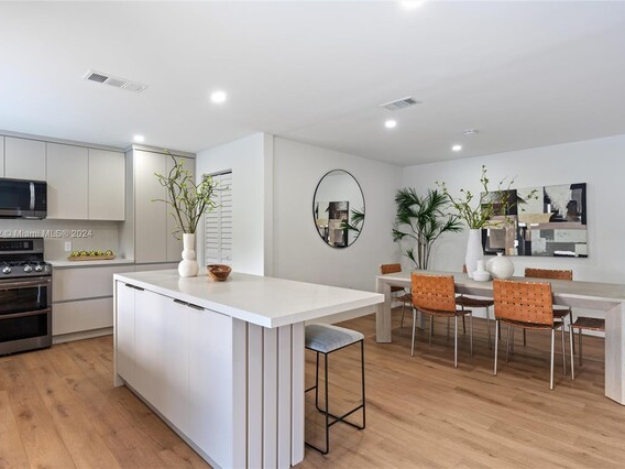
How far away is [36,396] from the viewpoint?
280cm

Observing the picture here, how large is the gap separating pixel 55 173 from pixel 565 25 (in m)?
5.07

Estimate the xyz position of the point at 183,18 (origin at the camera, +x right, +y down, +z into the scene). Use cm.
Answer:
(-70, -117, 199)

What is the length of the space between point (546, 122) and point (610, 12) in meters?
2.10

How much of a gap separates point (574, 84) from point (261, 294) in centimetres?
290

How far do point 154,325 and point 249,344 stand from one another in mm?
967

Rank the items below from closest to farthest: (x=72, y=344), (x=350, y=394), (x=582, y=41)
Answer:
(x=582, y=41)
(x=350, y=394)
(x=72, y=344)

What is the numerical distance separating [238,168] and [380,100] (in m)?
2.09

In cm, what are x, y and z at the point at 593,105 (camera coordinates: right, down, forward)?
(254, -117, 342)

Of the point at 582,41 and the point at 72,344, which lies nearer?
the point at 582,41

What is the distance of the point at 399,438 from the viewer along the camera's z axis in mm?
2273

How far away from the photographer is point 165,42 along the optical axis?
2233 mm

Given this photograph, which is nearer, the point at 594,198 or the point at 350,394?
the point at 350,394

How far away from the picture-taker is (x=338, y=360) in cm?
364

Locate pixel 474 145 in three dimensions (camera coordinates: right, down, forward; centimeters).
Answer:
(215, -117, 498)

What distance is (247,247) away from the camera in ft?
14.9

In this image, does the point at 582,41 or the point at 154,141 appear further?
the point at 154,141

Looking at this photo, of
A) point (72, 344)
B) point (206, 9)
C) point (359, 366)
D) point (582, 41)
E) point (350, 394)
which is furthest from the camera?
point (72, 344)

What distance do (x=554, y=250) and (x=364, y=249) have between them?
2494 mm

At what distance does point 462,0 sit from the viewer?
1.89m

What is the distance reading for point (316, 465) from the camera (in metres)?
2.01

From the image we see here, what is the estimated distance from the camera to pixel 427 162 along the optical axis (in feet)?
20.2

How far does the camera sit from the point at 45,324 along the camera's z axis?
398 cm
